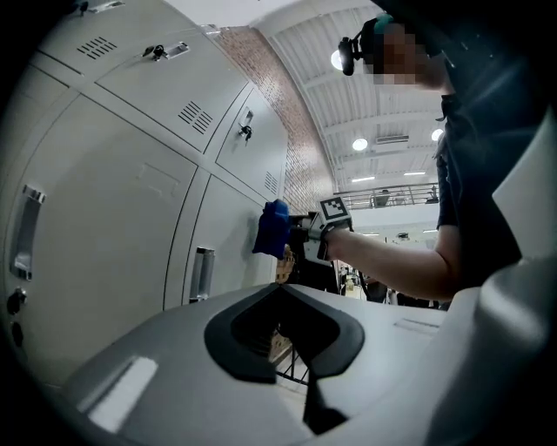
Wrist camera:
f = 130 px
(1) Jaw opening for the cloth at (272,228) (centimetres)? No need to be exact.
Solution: Around 8 centimetres, I'd say.
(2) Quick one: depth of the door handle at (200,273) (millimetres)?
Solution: Roughly 207 millimetres from the viewpoint.
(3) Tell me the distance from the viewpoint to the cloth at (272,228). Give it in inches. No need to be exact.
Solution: It's about 13 inches away.
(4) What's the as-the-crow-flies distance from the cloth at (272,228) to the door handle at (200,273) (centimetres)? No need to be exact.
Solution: About 18 centimetres.
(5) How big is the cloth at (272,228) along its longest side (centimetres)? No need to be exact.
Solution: Maybe 14 centimetres.
